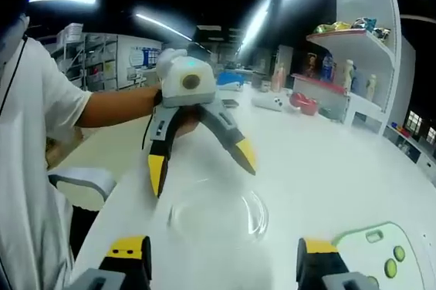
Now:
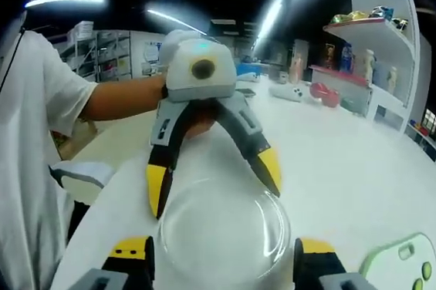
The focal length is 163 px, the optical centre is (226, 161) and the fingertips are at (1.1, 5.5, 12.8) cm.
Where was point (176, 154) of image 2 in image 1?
[170, 148]
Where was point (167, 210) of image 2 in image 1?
[165, 196]
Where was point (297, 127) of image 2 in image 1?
[275, 135]
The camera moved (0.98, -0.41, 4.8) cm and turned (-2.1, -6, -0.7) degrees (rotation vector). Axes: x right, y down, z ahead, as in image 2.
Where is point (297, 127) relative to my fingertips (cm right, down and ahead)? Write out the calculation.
Match in image 1: (275, 135)
Lens distortion: small
Corrected for the turn = (275, 135) rotated by (2.1, 6, 0.7) degrees = (295, 128)
Parallax in x = 295 − 297 = -2 px, too small to triangulate
Depth ≈ 31.6 cm
Right of the camera ≈ 15.1 cm
Down from the camera ≈ -7.1 cm
From the fingertips = (right, down, depth) − fingertips = (15.1, -7.1, 31.6) − (1.1, 5.5, 12.8) = (14.0, -12.6, 18.8) cm
Is that point where the fingertips would close? no
